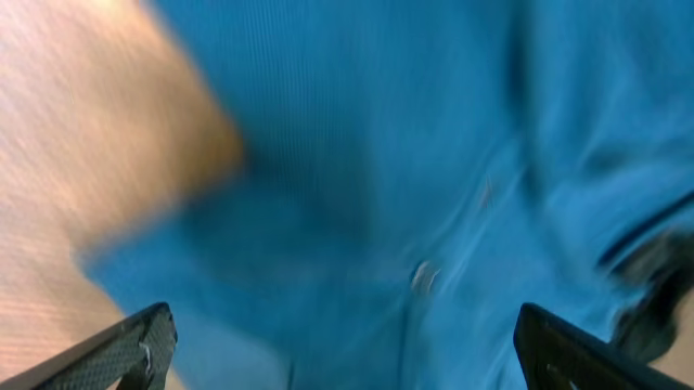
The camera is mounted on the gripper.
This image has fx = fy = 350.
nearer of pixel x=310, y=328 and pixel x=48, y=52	Pixel x=48, y=52.
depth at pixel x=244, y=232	14.2 cm.
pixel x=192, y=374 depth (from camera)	15.3 cm.
